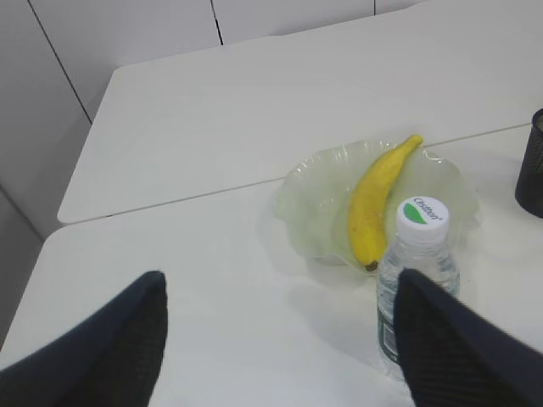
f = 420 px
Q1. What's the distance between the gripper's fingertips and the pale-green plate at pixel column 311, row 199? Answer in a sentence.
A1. Distance is 41.0 centimeters.

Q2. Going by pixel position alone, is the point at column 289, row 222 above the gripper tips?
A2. Yes.

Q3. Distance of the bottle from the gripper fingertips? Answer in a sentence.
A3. I'd put it at 17.6 centimeters.

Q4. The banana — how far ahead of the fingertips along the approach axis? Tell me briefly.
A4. Approximately 33.9 centimeters.

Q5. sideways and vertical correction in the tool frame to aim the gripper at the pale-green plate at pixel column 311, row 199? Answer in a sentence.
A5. You'd move 4.6 centimeters right and 12.9 centimeters down.

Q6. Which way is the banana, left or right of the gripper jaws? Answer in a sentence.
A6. I'm going with right.

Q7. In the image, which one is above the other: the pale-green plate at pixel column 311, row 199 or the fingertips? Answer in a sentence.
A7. The pale-green plate at pixel column 311, row 199 appears above the fingertips in the image.

